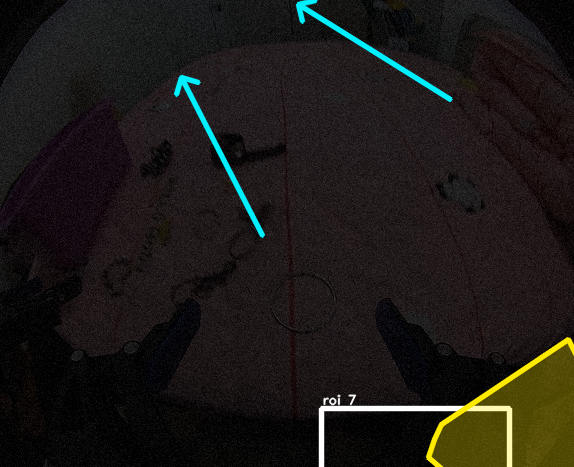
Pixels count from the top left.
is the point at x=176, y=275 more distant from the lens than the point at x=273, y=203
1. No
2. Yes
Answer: 1
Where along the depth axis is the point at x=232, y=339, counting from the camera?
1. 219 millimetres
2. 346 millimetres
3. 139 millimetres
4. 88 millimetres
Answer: 1
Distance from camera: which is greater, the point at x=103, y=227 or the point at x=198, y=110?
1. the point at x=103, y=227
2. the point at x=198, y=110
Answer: 2
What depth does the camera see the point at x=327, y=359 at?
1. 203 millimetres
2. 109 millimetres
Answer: 1
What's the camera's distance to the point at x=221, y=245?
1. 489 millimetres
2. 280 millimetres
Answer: 2
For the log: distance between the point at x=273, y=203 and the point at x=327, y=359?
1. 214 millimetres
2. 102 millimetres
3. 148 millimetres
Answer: 1
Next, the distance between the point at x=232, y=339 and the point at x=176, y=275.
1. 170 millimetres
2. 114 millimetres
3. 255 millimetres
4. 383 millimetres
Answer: 2
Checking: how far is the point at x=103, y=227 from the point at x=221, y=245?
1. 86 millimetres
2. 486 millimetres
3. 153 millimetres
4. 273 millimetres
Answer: 4
